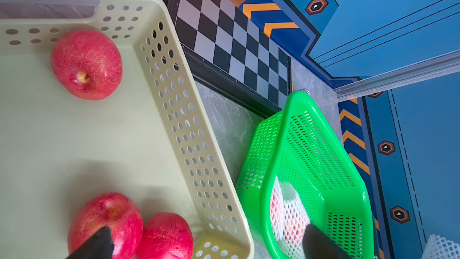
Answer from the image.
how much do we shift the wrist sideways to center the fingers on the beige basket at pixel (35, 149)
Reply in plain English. The sideways correction needed to align the end effector with the beige basket at pixel (35, 149) is 16.1 cm to the left.
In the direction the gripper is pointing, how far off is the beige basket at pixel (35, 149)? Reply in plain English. To be level with the beige basket at pixel (35, 149), the gripper must still advance 9.1 cm.
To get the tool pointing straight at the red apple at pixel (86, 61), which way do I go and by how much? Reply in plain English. Getting the TCP in line with the red apple at pixel (86, 61) takes 10.9 cm to the left and 5.6 cm up.
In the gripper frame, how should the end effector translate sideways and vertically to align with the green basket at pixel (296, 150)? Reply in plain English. To line the gripper up with the green basket at pixel (296, 150) in its own frame, it should move 19.8 cm to the right and 16.3 cm down.
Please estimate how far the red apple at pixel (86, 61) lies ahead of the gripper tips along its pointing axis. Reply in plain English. Moving straight along its axis, the tool tip reaches the level of the red apple at pixel (86, 61) after 11.6 cm.
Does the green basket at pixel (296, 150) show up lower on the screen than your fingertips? No.
